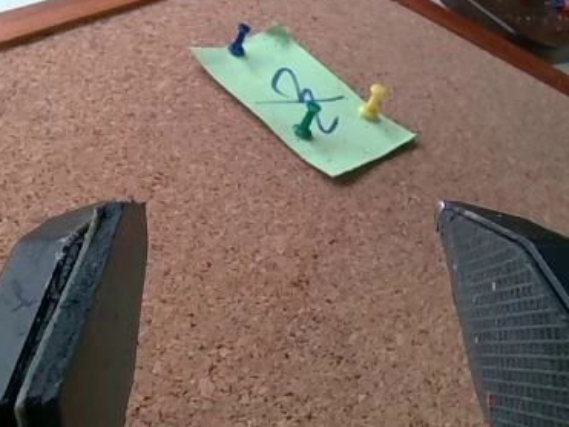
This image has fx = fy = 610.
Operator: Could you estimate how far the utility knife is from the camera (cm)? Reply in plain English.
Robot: This image doesn't seem to have a utility knife in it.
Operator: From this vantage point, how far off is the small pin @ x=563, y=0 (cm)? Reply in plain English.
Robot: Depth: 38.2 cm.
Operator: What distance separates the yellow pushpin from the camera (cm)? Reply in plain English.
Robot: Close to 24.2 cm.
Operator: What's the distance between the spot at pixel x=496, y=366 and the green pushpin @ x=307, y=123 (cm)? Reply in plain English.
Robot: Somewhere around 14.5 cm.
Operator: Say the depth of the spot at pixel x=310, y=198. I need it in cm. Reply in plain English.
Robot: Roughly 20.2 cm from the viewpoint.
